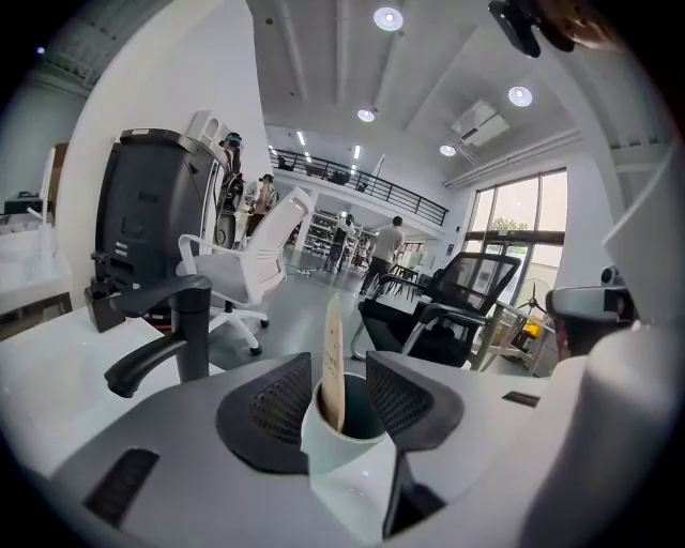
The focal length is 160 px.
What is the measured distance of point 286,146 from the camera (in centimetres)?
599.1

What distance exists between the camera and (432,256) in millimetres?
5701

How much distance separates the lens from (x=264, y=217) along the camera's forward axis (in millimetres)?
565

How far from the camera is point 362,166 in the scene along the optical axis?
586.2 centimetres

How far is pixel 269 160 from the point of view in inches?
125.72

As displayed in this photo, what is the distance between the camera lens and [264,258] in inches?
29.06

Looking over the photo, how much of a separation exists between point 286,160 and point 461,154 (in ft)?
21.418

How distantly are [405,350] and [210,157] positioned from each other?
134.5 cm

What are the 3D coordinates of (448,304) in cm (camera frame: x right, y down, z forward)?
(57.0, 15.9, 74.3)

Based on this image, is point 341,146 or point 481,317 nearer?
point 481,317

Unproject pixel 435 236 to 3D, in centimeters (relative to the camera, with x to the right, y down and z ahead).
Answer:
(361.9, -145.5, 553.5)

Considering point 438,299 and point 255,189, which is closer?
point 438,299

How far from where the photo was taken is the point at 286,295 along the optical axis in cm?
177.9

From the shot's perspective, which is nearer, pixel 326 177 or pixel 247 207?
pixel 247 207

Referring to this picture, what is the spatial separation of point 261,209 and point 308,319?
232.3 cm

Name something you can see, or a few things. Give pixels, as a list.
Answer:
- pale cup (340,439)
- wooden toothbrush (333,364)

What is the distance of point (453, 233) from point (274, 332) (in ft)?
20.521

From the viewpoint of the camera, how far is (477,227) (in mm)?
4271
